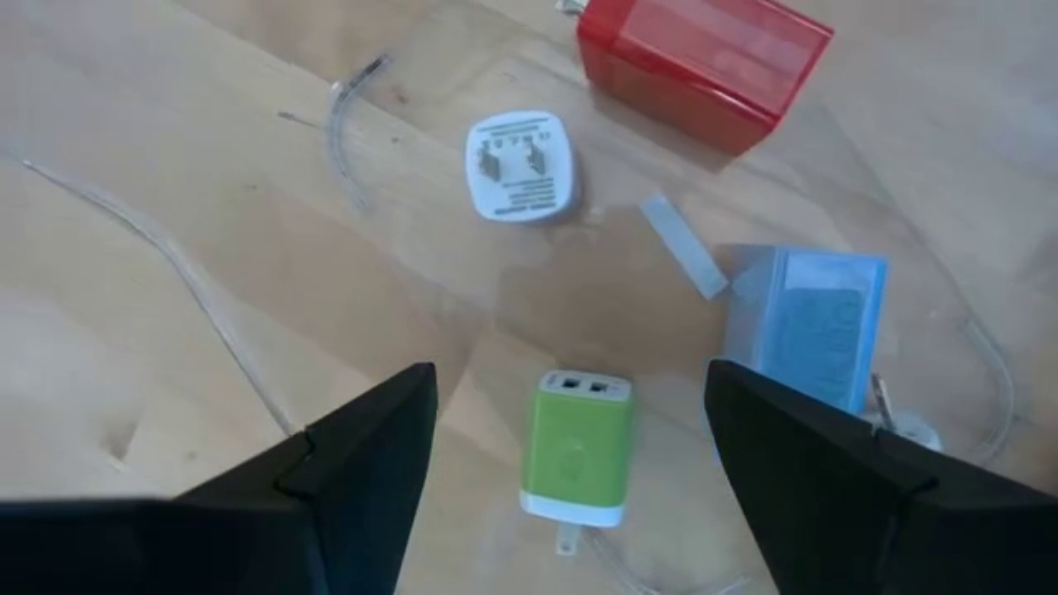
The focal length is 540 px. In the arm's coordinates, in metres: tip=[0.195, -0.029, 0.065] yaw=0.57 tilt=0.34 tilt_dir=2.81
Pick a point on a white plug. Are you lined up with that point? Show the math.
White plug: pixel (523, 184)
Where the gripper would land: (608, 326)
Error right in the picture ≈ -0.021 m
Error up in the picture ≈ 0.045 m
Picture right, in the arm's axes = (cos(yaw), sin(yaw)) = (cos(0.57), sin(0.57)) = (0.842, 0.540)
Picture up, in the arm's axes = (-sin(yaw), cos(yaw)) = (-0.540, 0.842)
Move = error right * picture right + error up * picture up = -0.021 * (0.842, 0.540) + 0.045 * (-0.540, 0.842) = (-0.042, 0.027) m
New position = tip + move = (0.195, -0.029) + (-0.042, 0.027) = (0.153, -0.002) m
Distance to move = sqrt((-0.042)^2 + 0.027^2) = 0.050 m
Lined up (within 0.02 m)? 0.050 >= 0.02, so no
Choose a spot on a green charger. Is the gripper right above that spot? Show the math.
Green charger: pixel (579, 445)
Where the gripper would land: (608, 326)
Error right in the picture ≈ -0.005 m
Error up in the picture ≈ -0.030 m
Picture right, in the arm's axes = (cos(yaw), sin(yaw)) = (cos(0.57), sin(0.57)) = (0.842, 0.540)
Picture up, in the arm's axes = (-sin(yaw), cos(yaw)) = (-0.540, 0.842)
Move = error right * picture right + error up * picture up = -0.005 * (0.842, 0.540) + (-0.030) * (-0.540, 0.842) = (0.012, -0.028) m
New position = tip + move = (0.195, -0.029) + (0.012, -0.028) = (0.207, -0.057) m
Distance to move = sqrt(0.012^2 + (-0.028)^2) = 0.030 m
Lined up (within 0.02 m)? 0.030 >= 0.02, so no
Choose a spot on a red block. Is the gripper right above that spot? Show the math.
Red block: pixel (703, 60)
Where the gripper would land: (608, 326)
Error right in the picture ≈ 0.025 m
Error up in the picture ≈ 0.072 m
Picture right, in the arm's axes = (cos(yaw), sin(yaw)) = (cos(0.57), sin(0.57)) = (0.842, 0.540)
Picture up, in the arm's axes = (-sin(yaw), cos(yaw)) = (-0.540, 0.842)
Move = error right * picture right + error up * picture up = 0.025 * (0.842, 0.540) + 0.072 * (-0.540, 0.842) = (-0.018, 0.074) m
New position = tip + move = (0.195, -0.029) + (-0.018, 0.074) = (0.177, 0.045) m
Distance to move = sqrt((-0.018)^2 + 0.074^2) = 0.076 m
Lined up (within 0.02 m)? 0.076 >= 0.02, so no
